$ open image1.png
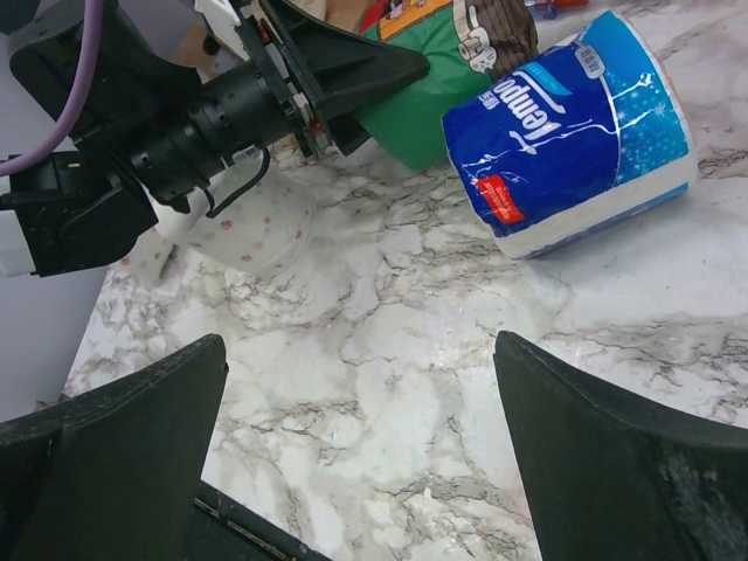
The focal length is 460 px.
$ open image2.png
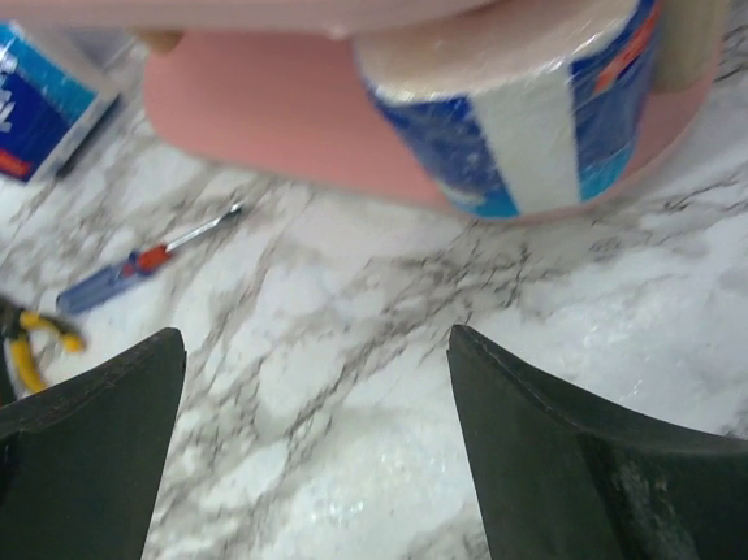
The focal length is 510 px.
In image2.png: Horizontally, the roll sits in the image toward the right.
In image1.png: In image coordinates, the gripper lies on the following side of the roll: left.
